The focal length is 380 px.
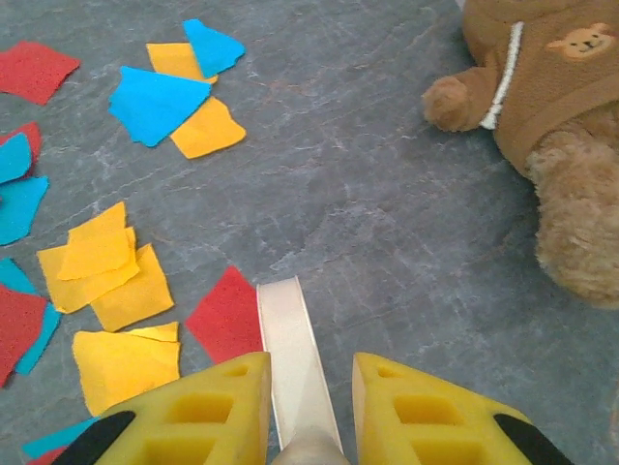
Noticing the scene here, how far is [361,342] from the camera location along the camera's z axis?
0.259m

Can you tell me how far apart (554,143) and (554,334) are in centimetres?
13.4

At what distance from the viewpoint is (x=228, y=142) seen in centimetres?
30.4

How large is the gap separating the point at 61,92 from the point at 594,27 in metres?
0.408

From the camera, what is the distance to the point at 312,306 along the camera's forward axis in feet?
0.869

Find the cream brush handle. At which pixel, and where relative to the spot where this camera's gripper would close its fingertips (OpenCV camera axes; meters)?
(285, 320), offset (-0.013, 0.005, 0.076)

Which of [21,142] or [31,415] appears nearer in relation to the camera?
[31,415]

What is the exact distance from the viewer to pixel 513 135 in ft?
0.914

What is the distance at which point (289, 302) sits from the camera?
175 mm

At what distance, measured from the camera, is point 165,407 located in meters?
0.067

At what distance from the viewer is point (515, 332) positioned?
268mm

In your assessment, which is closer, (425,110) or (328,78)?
(425,110)

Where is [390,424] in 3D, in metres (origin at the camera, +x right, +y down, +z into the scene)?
(0.013, 0.032, 0.061)

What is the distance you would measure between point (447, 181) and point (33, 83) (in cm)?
35.2

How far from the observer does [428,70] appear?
0.347 metres

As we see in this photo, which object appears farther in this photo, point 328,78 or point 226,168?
point 328,78

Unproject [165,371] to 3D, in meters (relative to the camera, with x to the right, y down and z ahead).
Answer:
(-0.095, 0.092, 0.243)

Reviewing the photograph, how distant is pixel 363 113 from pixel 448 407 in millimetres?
288
